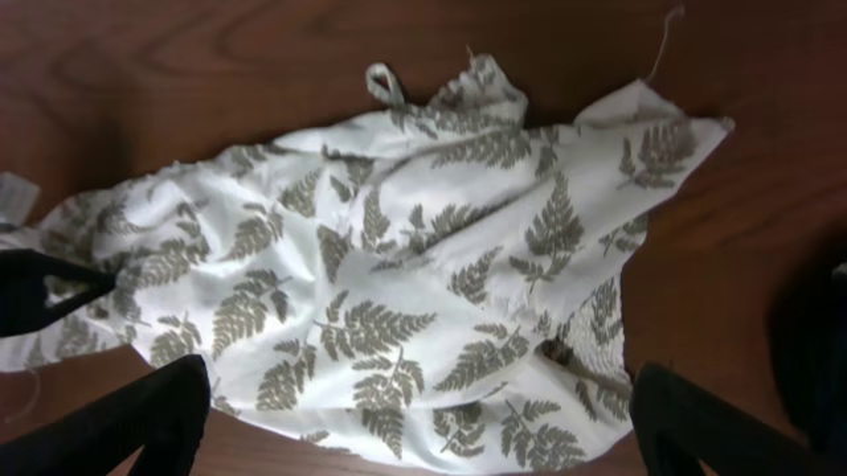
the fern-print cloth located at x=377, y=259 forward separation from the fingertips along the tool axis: 25 cm
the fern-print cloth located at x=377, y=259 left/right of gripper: left
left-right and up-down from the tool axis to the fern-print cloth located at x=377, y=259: left 4 cm, down 10 cm
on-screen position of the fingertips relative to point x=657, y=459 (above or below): above
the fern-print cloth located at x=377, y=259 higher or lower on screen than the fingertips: higher
